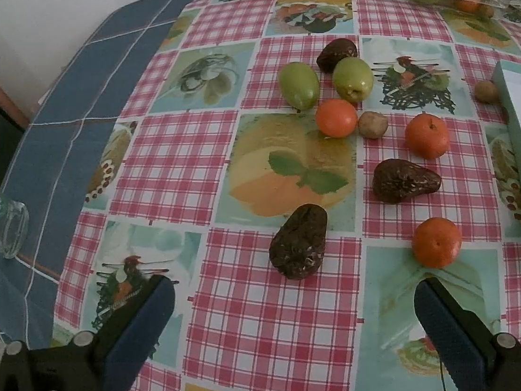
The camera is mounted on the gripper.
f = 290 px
> In the camera's view, should the gripper head right or left to get from the dark wrinkled avocado at (298, 244) to the orange fruit at (437, 238)?
Options: right | left
right
> In the image, which direction should the dark fruit at (337, 49) be nudged to increase its distance from the orange fruit at (437, 238), right or left?
Options: left | right
left
> A laser rangefinder at the camera fires one pulse that strikes both the dark fruit at (337, 49) and the orange fruit at (437, 238). Does the reflection off the dark fruit at (337, 49) come back later?
Options: no | yes
yes
> If a sonar at the camera pinged, whose echo would come back last, the orange fruit at (437, 238) or the dark fruit at (337, 49)?
Options: the dark fruit | the orange fruit
the dark fruit
